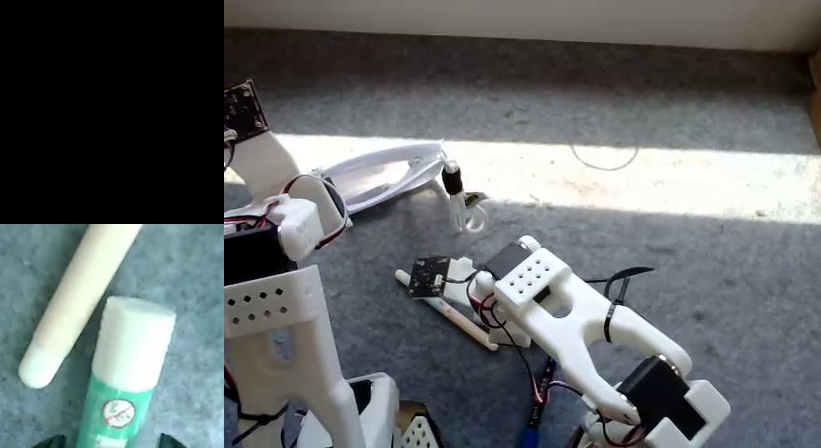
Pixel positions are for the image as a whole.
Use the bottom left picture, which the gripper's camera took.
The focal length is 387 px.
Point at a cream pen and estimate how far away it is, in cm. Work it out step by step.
Pixel: (86, 277)
Opposite edges: (71, 258), (110, 280)
Size in the image = √((110 − 71)² + (280 − 258)²) = 45 px
Actual size ≈ 1.2 cm
Depth = focal length × actual size / size in the image = 387 × 1.2 / 45 = 10.3 cm
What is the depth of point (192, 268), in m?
0.111
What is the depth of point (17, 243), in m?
0.111
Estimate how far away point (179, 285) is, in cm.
11.3
